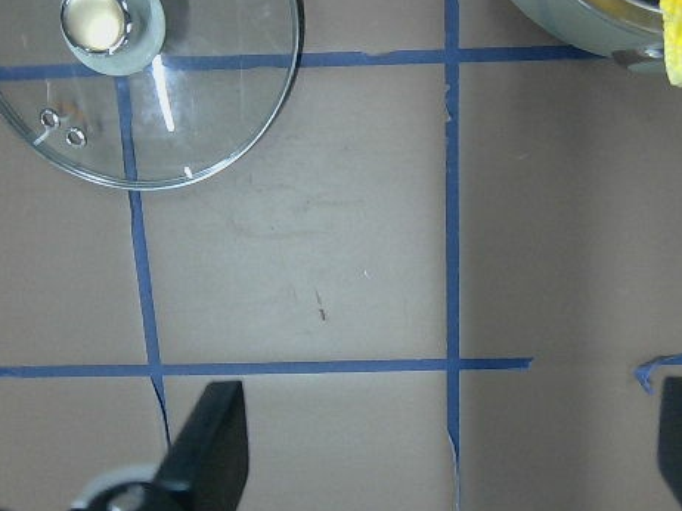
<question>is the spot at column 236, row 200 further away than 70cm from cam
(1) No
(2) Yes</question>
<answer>(1)</answer>
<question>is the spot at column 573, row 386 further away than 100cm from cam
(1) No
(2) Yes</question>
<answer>(1)</answer>
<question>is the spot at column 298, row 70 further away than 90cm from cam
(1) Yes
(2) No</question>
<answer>(2)</answer>
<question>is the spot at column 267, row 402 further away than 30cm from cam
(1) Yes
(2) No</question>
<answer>(1)</answer>
